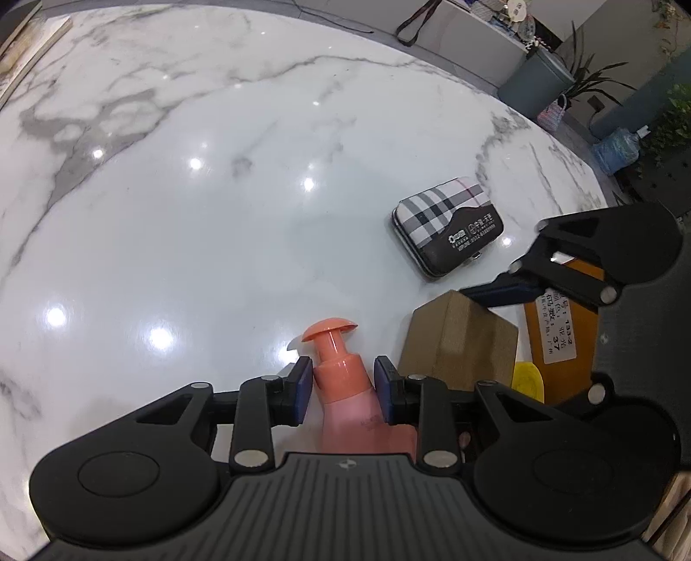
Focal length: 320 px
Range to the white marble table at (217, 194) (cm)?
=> 18.6 centimeters
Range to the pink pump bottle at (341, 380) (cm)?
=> 14.5 centimeters
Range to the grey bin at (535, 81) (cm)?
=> 111.8 centimeters
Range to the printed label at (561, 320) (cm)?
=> 21.3 centimeters
